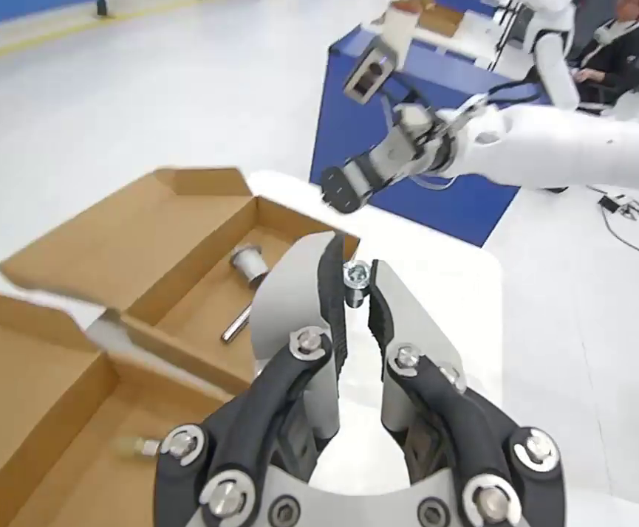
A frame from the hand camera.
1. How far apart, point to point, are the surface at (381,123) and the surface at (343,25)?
3.844m or so.
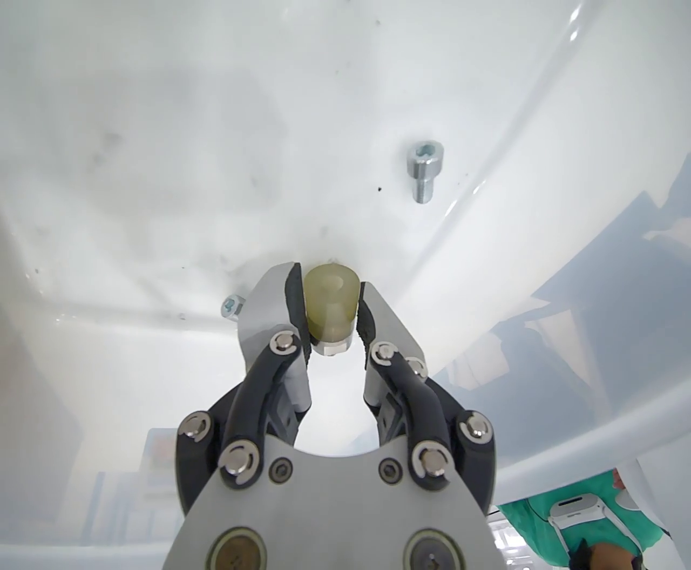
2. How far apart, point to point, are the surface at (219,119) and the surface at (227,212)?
0.032m or so.
